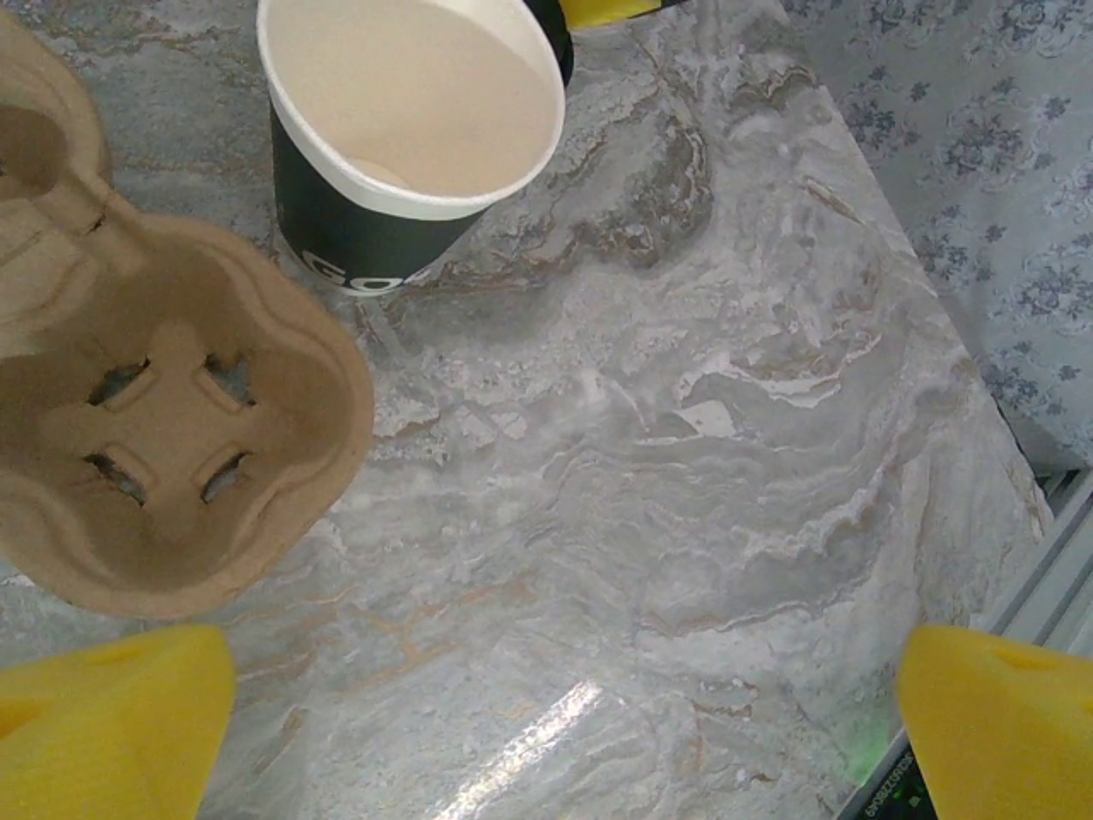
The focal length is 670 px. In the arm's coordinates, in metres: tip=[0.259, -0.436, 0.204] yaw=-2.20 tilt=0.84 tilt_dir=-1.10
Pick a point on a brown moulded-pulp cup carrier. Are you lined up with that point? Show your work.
Brown moulded-pulp cup carrier: at (171, 427)
Going straight down, the gripper lands at: (345, 624)
Error right in the image ≈ -0.066 m
Error up in the image ≈ 0.065 m
Image right, in the arm's axes = (cos(yaw), sin(yaw)) = (cos(-2.20), sin(-2.20)) = (-0.589, -0.808)
Image up, in the arm's axes = (-sin(yaw), cos(yaw)) = (0.808, -0.589)
Move = error right · image right + error up · image up = -0.066 · (-0.589, -0.808) + 0.065 · (0.808, -0.589) = (0.091, 0.015) m
Target = tip + move = (0.259, -0.436) + (0.091, 0.015) = (0.350, -0.421) m
Length of the move = √(0.091² + 0.015²) = 0.092 m
Lined up (within 0.02 m)? 0.092 ≥ 0.02, so no
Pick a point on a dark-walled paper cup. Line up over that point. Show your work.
Dark-walled paper cup: at (368, 240)
Going straight down, the gripper lands at: (345, 624)
Error right in the image ≈ -0.016 m, ignoring height (the point only appears right of the landing spot because of the viewpoint)
Error up in the image ≈ 0.116 m
Image right, in the arm's axes = (cos(yaw), sin(yaw)) = (cos(-2.20), sin(-2.20)) = (-0.589, -0.808)
Image up, in the arm's axes = (-sin(yaw), cos(yaw)) = (0.808, -0.589)
Move = error right · image right + error up · image up = -0.016 · (-0.589, -0.808) + 0.116 · (0.808, -0.589) = (0.103, -0.055) m
Target = tip + move = (0.259, -0.436) + (0.103, -0.055) = (0.362, -0.491) m
Length of the move = √(0.103² + (-0.055)²) = 0.117 m
Lined up to begin with (within 0.02 m)? 0.117 ≥ 0.02, so no
